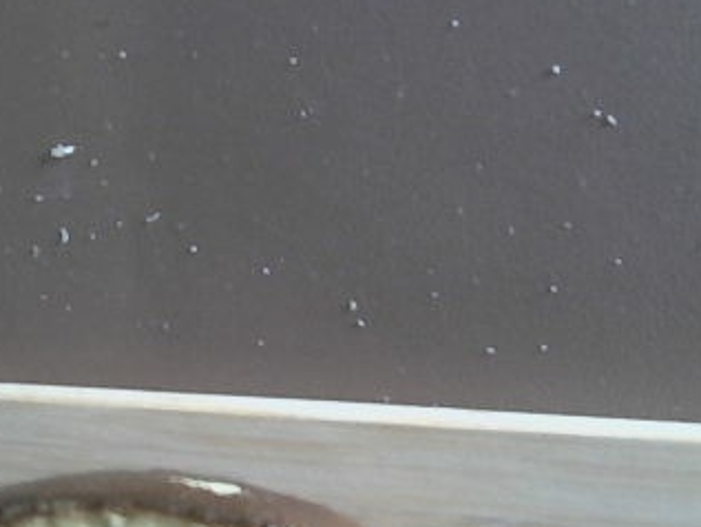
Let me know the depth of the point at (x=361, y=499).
Maybe 180 mm.

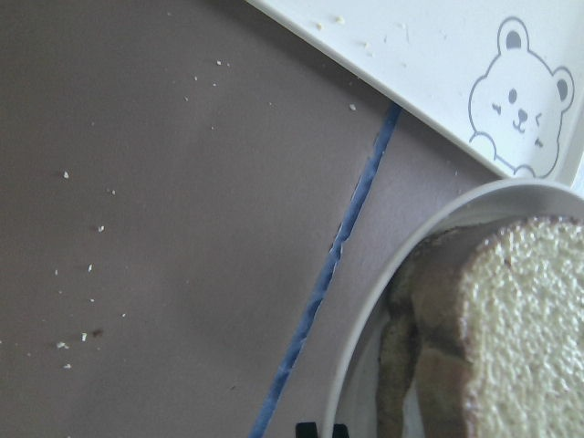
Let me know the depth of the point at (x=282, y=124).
Maybe 237 mm.

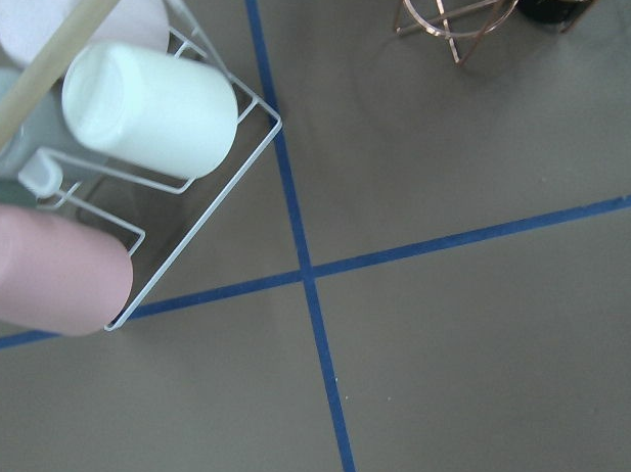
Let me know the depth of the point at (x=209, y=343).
Maybe 402 mm.

